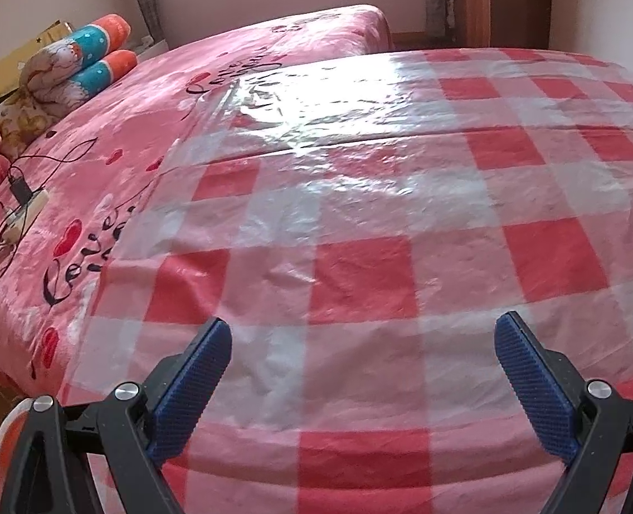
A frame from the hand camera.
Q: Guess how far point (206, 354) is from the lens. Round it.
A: 10cm.
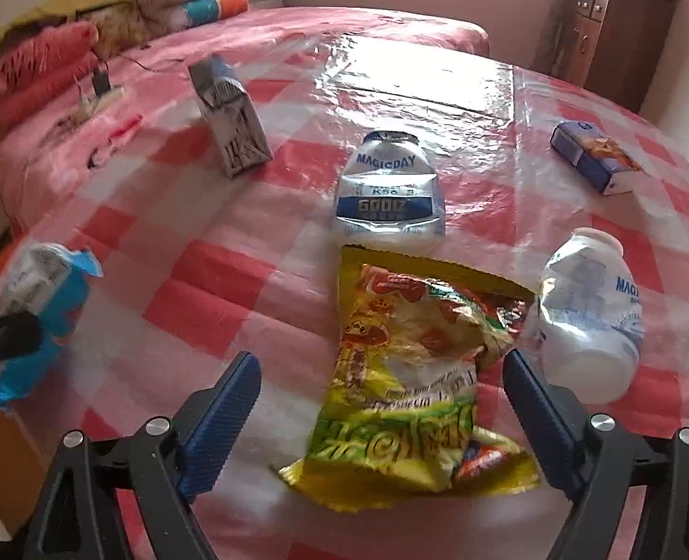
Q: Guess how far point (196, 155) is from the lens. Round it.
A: 23cm.
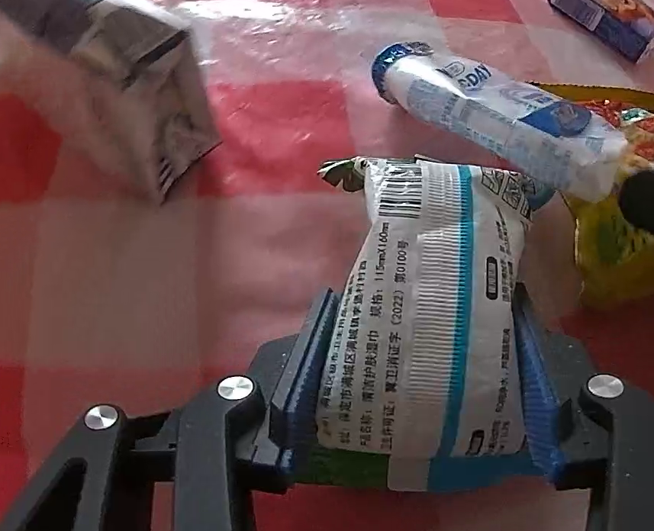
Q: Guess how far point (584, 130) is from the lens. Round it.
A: 12cm.
